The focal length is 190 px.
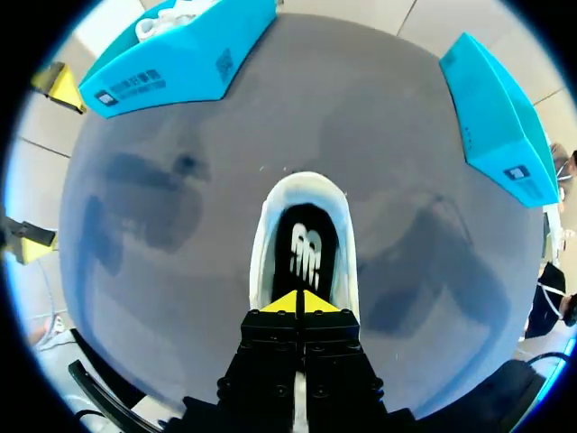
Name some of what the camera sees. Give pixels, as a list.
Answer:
- black insole (306, 253)

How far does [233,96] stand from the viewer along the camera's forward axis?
0.714 feet

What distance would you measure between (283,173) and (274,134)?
0.05 metres

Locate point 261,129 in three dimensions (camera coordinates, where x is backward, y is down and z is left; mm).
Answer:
(-216, -117, 51)

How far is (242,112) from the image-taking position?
217 millimetres

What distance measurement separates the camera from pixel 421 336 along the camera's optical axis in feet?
0.69

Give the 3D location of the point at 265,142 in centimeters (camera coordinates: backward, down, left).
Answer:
(-21.5, -9.6, 4.3)

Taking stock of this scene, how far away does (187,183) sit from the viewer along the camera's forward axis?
210mm

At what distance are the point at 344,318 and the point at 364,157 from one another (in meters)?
0.20

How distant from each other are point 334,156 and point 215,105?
0.18m

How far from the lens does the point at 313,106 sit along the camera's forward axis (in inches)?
8.66

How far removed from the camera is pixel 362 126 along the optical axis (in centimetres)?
22.1

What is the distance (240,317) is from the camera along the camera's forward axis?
8.07 inches

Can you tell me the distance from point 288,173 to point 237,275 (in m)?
0.13

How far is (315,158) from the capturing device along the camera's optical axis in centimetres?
21.6
